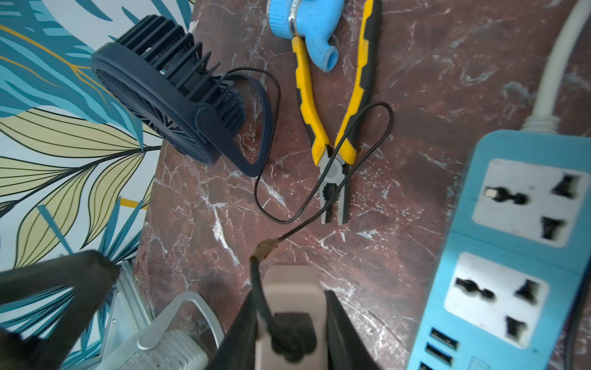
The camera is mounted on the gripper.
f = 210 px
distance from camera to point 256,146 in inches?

I'd estimate 10.0 in.

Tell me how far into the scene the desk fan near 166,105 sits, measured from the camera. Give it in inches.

That's 6.2 in.

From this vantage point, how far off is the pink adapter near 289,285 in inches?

Depth: 3.1 in.

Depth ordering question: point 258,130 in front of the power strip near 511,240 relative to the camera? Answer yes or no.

no

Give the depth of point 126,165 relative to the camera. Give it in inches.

Depth: 16.7 in.

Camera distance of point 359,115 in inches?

It's roughly 6.6 in from the lens.

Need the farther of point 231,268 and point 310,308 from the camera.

The more distant is point 231,268.

